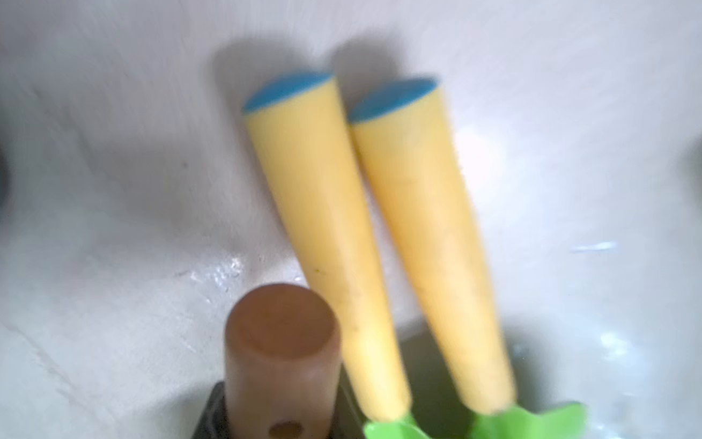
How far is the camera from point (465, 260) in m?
0.101

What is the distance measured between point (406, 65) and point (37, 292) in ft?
0.431

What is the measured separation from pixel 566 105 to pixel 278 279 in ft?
0.332

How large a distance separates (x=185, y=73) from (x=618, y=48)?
0.395 ft

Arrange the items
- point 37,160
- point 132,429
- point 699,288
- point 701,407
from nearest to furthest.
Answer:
point 37,160, point 132,429, point 699,288, point 701,407

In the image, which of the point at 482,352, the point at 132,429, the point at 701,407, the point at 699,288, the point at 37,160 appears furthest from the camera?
the point at 701,407

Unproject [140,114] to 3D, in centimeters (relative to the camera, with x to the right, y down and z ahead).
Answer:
(-5.7, -2.7, 8.8)

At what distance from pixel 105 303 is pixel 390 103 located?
4.20 inches

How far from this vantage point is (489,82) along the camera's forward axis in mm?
109

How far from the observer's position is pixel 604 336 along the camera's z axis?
167mm

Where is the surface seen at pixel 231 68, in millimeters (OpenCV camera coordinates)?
(-32, -37, 89)

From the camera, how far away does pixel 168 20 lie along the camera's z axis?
0.081m

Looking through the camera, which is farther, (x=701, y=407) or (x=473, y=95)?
(x=701, y=407)

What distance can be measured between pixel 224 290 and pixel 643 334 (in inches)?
6.59

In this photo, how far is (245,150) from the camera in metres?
0.099

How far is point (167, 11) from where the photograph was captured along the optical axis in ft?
0.262

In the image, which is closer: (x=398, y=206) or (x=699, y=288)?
(x=398, y=206)

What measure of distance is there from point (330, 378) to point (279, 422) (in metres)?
0.012

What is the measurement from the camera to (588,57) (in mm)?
113

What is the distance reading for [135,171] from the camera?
0.094 meters

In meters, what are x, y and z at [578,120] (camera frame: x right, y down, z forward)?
(0.066, -0.028, 0.121)

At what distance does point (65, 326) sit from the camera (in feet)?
0.358

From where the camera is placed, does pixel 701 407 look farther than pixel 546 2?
Yes
